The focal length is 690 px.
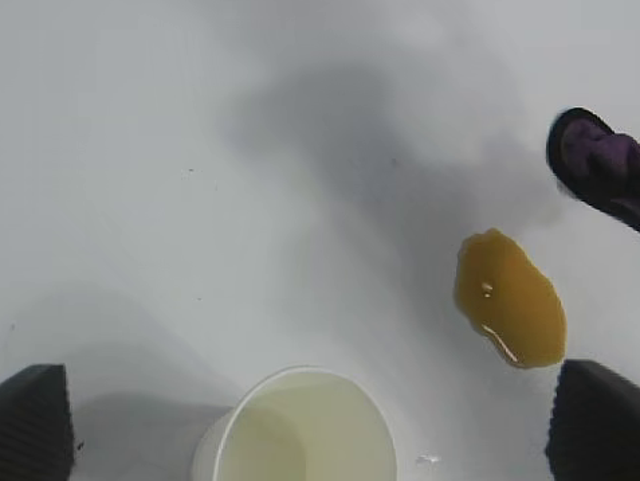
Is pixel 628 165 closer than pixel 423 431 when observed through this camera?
No

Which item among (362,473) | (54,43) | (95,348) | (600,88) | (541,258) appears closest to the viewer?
(362,473)

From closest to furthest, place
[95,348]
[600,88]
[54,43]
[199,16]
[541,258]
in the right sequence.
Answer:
1. [95,348]
2. [54,43]
3. [199,16]
4. [541,258]
5. [600,88]

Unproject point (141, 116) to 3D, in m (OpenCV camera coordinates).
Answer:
(-0.086, -0.060, 0.336)

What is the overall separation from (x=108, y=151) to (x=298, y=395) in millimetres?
144

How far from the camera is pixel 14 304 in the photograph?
29.1cm

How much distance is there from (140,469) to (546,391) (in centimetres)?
21.7

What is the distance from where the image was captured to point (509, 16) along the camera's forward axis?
0.450 metres

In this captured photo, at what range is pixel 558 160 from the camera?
1.390 ft

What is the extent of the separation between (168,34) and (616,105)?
29.3 centimetres

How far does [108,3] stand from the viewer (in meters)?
0.346

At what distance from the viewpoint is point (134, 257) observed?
315mm

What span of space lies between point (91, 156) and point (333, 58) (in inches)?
5.75

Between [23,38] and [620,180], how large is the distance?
1.109ft

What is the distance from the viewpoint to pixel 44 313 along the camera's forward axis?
0.294 m

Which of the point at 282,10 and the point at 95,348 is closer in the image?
the point at 95,348

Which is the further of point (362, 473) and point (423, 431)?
point (423, 431)

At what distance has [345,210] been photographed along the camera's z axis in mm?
364

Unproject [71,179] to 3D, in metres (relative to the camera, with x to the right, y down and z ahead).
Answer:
(-0.112, -0.028, 0.315)

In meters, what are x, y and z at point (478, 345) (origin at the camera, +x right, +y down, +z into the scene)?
(0.085, 0.056, 0.370)

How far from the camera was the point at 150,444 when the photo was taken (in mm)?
295

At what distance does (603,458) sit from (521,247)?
0.304 metres

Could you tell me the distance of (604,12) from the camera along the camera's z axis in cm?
48.5
